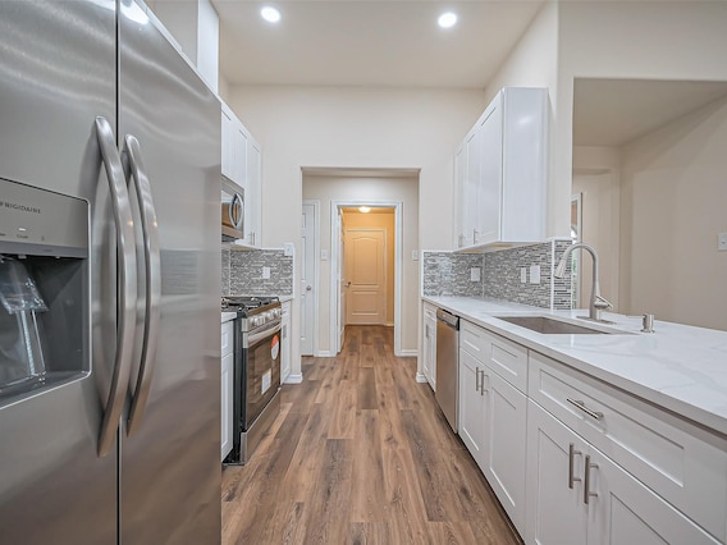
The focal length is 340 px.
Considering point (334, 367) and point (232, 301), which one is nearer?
point (232, 301)

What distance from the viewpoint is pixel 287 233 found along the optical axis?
11.7 ft

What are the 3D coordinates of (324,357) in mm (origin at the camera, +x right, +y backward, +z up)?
(-531, -4712, -1166)

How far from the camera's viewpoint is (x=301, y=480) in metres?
1.92

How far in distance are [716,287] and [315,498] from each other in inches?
124

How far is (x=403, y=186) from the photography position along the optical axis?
4.80 m

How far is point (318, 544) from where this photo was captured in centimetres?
147

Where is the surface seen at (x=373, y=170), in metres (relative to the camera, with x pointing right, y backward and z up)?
(0.10, -3.63, 1.08)

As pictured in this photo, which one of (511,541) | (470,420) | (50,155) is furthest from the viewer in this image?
(470,420)

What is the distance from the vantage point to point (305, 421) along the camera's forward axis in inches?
105

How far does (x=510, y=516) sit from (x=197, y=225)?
1.72 meters

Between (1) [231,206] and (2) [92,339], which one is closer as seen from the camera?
(2) [92,339]

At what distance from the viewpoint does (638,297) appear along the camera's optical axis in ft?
11.0

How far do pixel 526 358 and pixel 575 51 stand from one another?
6.87 feet

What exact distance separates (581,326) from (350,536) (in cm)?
150

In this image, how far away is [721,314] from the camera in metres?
2.43

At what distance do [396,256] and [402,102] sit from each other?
1905mm

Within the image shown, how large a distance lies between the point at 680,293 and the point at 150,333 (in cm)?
376

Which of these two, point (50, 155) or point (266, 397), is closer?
point (50, 155)

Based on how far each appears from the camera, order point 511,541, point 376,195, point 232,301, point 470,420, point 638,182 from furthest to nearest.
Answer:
1. point 376,195
2. point 638,182
3. point 232,301
4. point 470,420
5. point 511,541

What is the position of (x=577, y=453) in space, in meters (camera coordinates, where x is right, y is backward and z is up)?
(0.64, -1.00, -0.54)

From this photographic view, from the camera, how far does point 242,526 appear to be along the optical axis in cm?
158

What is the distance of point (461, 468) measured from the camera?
200 centimetres
